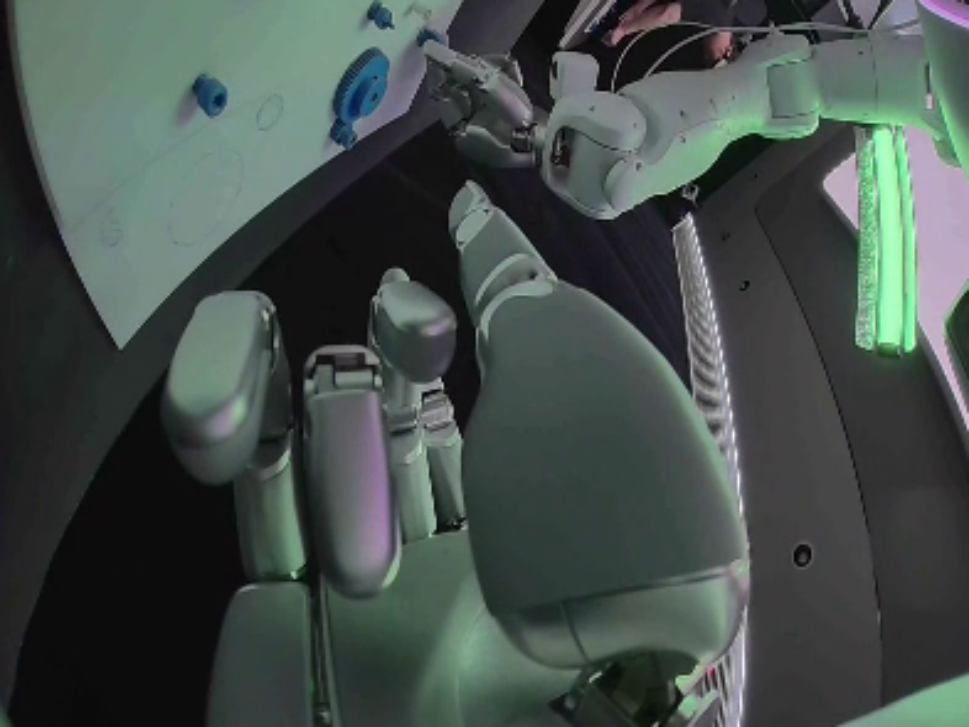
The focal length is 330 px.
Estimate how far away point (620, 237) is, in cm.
185.4
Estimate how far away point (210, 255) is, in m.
0.209
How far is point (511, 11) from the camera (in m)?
0.466
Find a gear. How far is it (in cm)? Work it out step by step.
Position in the image: (358, 87)
Opposite edges: (332, 137), (382, 55)
Size in the image = sqrt((382 - 332)**2 + (137 - 55)**2) = 96 px
Real size ~ 7.5 cm
Depth = focal length * real size / size in the image = 330 * 7.5 / 96 = 25.8 cm
